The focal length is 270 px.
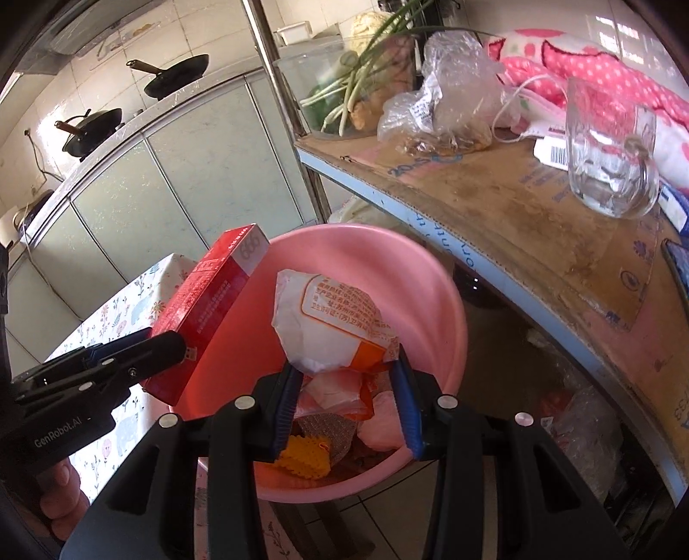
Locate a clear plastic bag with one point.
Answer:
(444, 112)

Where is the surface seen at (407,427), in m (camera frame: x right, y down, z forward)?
(0.020, 0.047, 0.077)

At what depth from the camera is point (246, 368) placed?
0.260m

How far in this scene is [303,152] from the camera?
0.419 m

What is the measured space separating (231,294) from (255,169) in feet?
2.843

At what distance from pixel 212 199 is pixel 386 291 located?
0.868m

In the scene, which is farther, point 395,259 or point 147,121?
point 147,121

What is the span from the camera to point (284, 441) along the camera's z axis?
71mm

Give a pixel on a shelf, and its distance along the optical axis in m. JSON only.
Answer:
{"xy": [517, 224], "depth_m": 0.143}

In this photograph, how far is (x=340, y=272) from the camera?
0.881 feet

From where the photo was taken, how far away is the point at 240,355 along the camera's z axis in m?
0.254

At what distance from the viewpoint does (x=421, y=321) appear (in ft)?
0.740

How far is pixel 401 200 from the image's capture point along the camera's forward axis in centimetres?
22.0

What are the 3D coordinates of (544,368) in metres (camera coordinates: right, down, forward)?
(0.336, 0.141, 0.337)

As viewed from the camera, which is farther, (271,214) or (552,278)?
(271,214)

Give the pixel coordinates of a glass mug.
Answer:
(612,164)

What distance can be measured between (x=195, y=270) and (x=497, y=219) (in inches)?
8.44

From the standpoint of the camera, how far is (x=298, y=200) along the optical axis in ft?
3.377

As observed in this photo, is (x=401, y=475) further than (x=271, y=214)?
No

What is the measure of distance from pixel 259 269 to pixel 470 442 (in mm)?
239
